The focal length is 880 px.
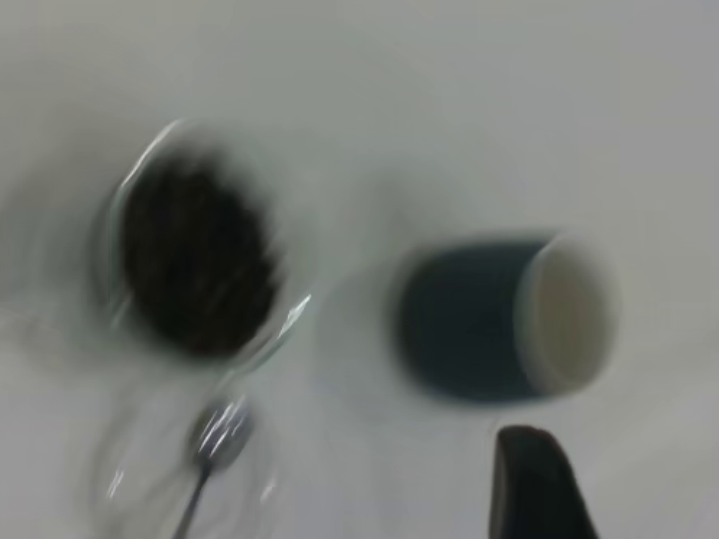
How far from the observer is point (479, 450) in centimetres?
51.7

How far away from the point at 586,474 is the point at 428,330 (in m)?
0.201

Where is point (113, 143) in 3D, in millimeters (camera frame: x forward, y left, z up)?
(378, 104, 53)

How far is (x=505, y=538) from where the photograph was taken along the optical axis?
96mm

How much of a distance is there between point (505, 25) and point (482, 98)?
0.058 metres

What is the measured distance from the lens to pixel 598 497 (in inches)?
23.37

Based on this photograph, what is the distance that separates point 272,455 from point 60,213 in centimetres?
14.9

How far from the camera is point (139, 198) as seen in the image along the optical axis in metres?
0.308

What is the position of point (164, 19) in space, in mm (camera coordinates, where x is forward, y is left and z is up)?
(401, 87, 112)

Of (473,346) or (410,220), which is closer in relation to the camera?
(473,346)

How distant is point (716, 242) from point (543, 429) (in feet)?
0.930

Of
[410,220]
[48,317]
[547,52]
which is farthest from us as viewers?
[547,52]

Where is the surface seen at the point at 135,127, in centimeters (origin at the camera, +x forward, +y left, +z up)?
(38.6, 9.7, 6.1)

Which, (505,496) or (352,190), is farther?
(352,190)

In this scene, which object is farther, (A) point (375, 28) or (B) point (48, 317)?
(A) point (375, 28)

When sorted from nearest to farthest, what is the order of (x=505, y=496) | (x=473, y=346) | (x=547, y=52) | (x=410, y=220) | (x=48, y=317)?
1. (x=505, y=496)
2. (x=48, y=317)
3. (x=473, y=346)
4. (x=410, y=220)
5. (x=547, y=52)

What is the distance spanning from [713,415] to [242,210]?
518mm

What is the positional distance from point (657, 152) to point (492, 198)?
0.209m

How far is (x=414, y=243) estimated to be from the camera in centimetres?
49.7

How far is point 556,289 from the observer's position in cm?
43.9

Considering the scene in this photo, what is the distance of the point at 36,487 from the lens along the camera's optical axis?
346 millimetres

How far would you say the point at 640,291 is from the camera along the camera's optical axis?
0.654 meters

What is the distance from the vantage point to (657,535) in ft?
2.089
